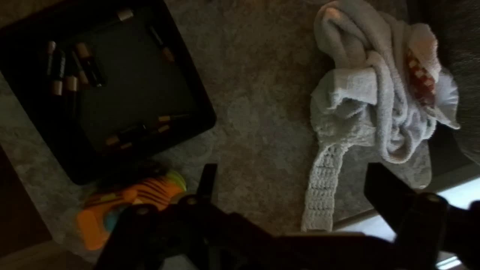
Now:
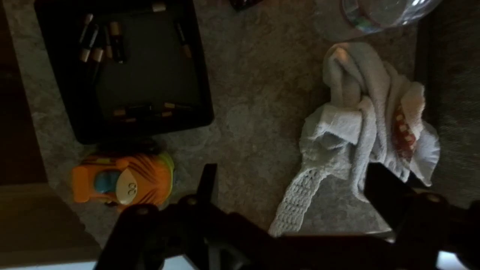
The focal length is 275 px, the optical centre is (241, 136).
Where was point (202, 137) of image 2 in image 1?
[208, 143]
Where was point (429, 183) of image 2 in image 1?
[458, 126]
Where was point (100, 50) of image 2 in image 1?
[73, 78]
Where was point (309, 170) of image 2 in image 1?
[328, 147]
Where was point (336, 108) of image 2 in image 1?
[346, 70]
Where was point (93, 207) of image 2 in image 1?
hidden
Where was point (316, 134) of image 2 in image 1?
[334, 103]
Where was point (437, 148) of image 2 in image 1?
[454, 88]
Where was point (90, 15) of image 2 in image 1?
[52, 42]
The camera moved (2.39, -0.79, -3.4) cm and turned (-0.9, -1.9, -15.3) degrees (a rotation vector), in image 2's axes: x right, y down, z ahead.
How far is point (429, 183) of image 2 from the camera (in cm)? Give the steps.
Match in image 1: (458, 126)
Lens distortion: small
With the camera's turn undone = (458, 126) rotated by (0.9, 1.9, 15.3) degrees = (468, 182)
Parallax in x = 468 - 429 = 39 px
Pixels from centre = 468 - 241 = 227 px
Depth = (focal length * move right - pixels from centre * move ahead) / parallax = (275 * 2.39 - 227 * (-3.4)) / 39 = (657.25 - (-771.8)) / 39 = 1429.05 / 39 = 36.6 cm
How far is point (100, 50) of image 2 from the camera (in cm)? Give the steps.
Match in image 1: (73, 78)
Lens distortion: small
With the camera's turn undone = (73, 78) rotated by (0.9, 1.9, 15.3) degrees = (106, 34)
Parallax in y = 34 - 50 = -16 px
Pixels from centre = 34 - 136 = -102 px
Depth = (focal length * move down - pixels from centre * move ahead) / parallax = (275 * (-0.79) - (-102) * (-3.4)) / (-16) = (-217.25 - 346.8) / (-16) = -564.05 / (-16) = 35.3 cm
